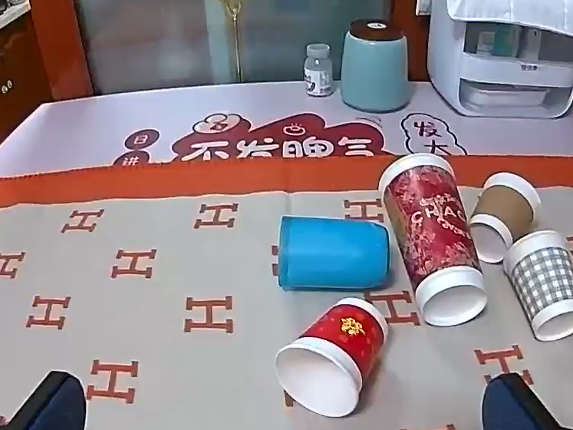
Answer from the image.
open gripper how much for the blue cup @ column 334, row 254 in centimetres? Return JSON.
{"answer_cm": 6.9}
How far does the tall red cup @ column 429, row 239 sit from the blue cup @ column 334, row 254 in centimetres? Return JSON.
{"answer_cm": 9.0}
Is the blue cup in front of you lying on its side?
Yes, the blue cup is lying on its side.
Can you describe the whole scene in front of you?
You are facing a table covered by a beige cloth with orange H-shaped patterns and an orange border, with blue, red, brown and checkered cups lying on it. Behind the cloth is a pale surface printed with Chinese characters, holding a small bottle, a teal container with a dark lid and a white boxy object. The dark tips of your gripper show at the bottom corners.
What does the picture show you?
Several cups lie on their sides on a beige and orange cloth covering a table, with a teal container, a small bottle and a white appliance or box behind them.
